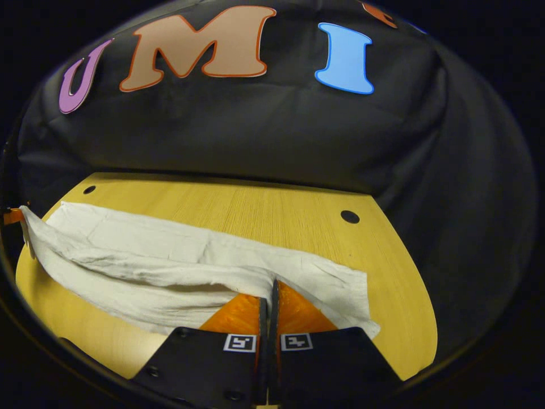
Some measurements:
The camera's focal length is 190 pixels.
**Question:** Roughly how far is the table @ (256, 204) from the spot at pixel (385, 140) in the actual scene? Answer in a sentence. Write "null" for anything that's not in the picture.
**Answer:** I'd say 43.8 cm.

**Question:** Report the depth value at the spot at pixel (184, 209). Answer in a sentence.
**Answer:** Its depth is about 41.9 cm.

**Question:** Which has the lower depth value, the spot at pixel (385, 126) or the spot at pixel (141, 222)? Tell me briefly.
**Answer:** Closer: the spot at pixel (141, 222)

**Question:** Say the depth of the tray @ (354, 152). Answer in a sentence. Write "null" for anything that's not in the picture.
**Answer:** null

